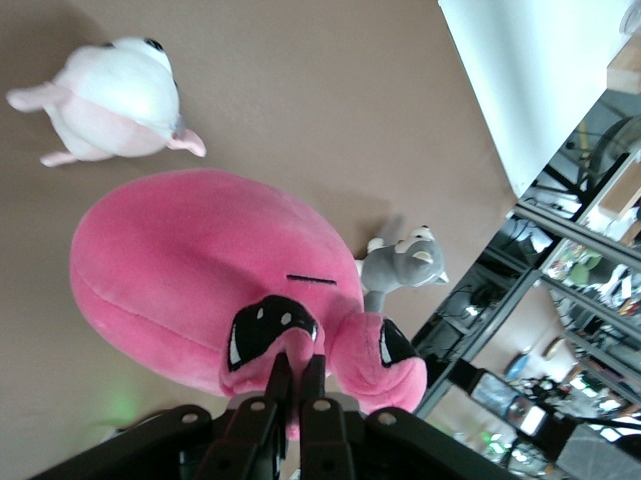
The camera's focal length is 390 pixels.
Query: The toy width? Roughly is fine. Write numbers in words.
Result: seven inches
